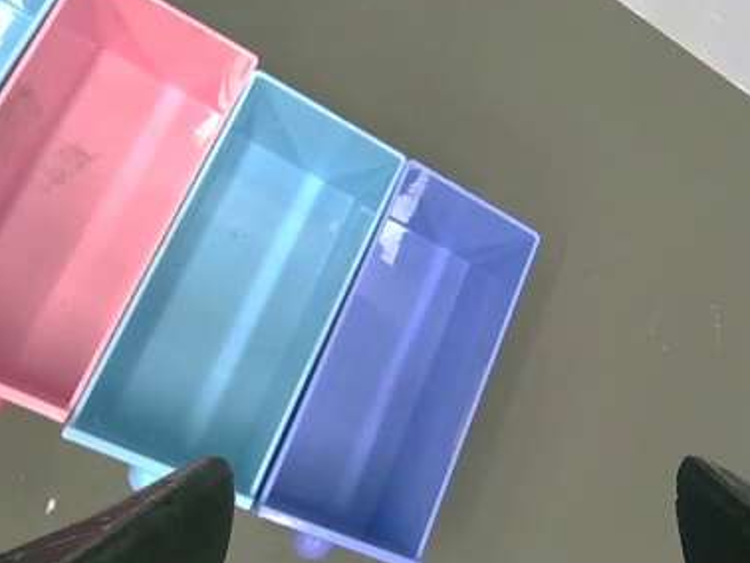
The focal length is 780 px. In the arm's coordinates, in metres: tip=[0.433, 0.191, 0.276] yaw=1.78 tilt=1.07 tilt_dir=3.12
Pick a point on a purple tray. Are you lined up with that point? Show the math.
Purple tray: at (403, 389)
Going straight down, the gripper lands at: (278, 477)
Error right in the picture ≈ 0.075 m
Error up in the picture ≈ 0.046 m
Picture right, in the arm's axes = (cos(yaw), sin(yaw)) = (cos(1.78), sin(1.78)) = (-0.208, 0.978)
Picture up, in the arm's axes = (-sin(yaw), cos(yaw)) = (-0.978, -0.208)
Move = error right × picture right + error up × picture up = 0.075 × (-0.208, 0.978) + 0.046 × (-0.978, -0.208) = (-0.061, 0.064) m
New position = tip + move = (0.433, 0.191) + (-0.061, 0.064) = (0.372, 0.255) m
Length of the move = √((-0.061)² + 0.064²) = 0.088 m
Lined up (within 0.02 m)? 0.088 ≥ 0.02, so no
